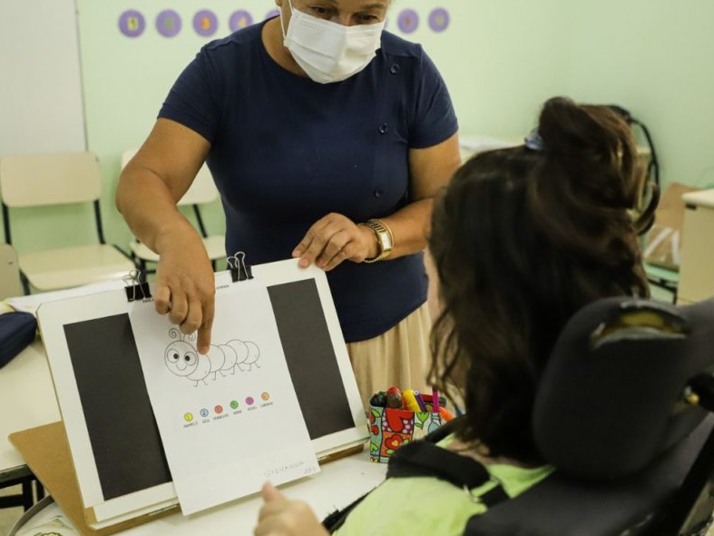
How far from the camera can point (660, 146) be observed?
153 inches

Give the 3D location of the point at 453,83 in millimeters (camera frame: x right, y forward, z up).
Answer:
(495, 4120, 954)

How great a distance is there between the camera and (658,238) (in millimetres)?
3456

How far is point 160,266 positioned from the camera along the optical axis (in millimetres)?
1082

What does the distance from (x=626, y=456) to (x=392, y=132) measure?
84 cm

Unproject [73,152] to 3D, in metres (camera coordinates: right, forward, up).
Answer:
(-1.22, 3.34, 0.50)

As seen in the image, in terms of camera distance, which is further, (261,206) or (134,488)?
(261,206)

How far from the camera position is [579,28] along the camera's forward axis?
4234 mm

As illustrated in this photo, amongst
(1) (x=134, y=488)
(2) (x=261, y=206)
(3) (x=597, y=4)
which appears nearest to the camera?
(1) (x=134, y=488)

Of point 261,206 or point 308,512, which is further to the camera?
point 261,206

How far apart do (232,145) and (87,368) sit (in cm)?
49

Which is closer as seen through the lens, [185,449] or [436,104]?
[185,449]

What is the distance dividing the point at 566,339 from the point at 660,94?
3.59 meters

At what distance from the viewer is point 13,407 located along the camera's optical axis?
1.36m

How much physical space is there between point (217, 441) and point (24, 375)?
60cm

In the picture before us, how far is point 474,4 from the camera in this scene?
13.2 ft

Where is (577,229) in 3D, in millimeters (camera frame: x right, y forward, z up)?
(203, 740, 35)

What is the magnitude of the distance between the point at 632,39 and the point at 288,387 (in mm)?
3375

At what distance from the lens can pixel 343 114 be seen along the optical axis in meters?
1.36

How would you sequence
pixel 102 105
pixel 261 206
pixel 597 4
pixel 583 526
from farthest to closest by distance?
pixel 597 4 > pixel 102 105 > pixel 261 206 > pixel 583 526

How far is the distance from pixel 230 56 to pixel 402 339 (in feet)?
1.95

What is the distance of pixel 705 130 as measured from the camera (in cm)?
367

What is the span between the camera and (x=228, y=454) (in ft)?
3.54
